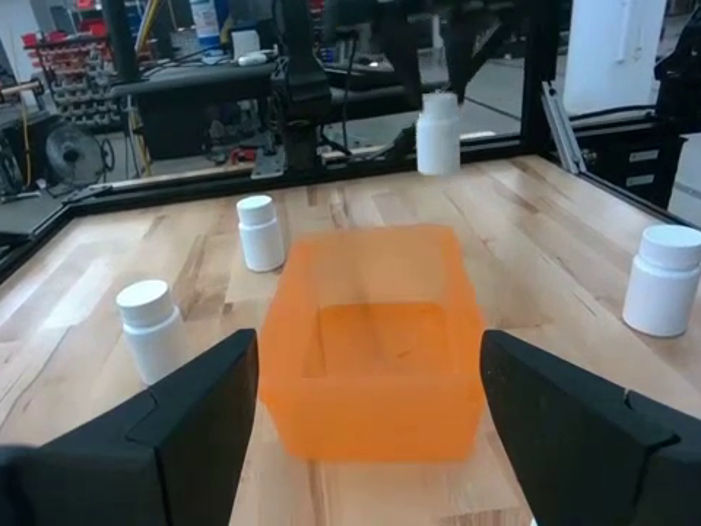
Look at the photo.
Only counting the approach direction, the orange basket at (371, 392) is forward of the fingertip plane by 111 millimeters.
